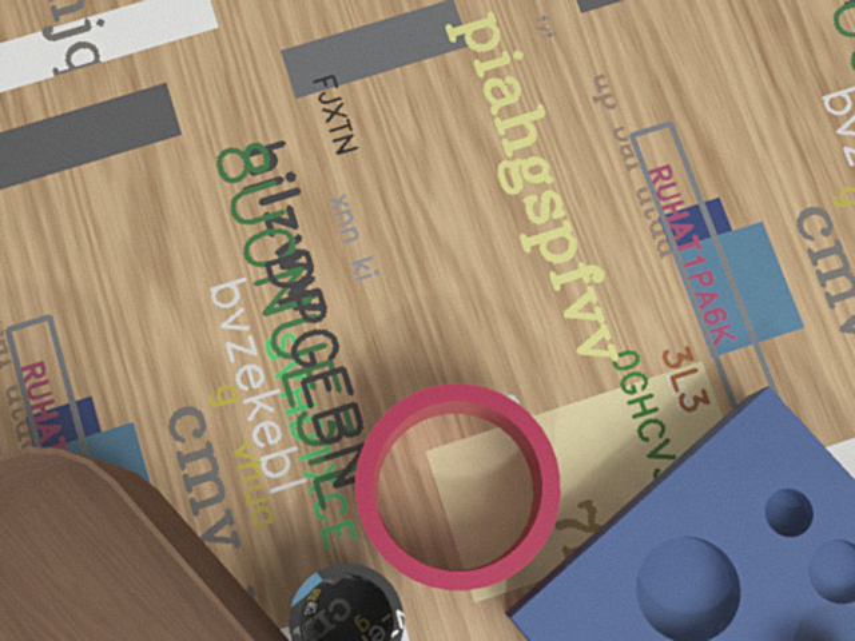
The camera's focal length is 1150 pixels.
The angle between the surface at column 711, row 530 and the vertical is 90 deg.
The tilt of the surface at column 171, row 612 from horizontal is 0 deg.
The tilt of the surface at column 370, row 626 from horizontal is 0 deg.
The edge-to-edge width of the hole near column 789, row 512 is 2.2 cm.
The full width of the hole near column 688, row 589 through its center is 4.7 cm.
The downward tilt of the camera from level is 79 deg.
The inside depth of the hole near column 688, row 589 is 1.5 cm.
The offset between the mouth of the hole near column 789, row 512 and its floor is 1.5 cm.
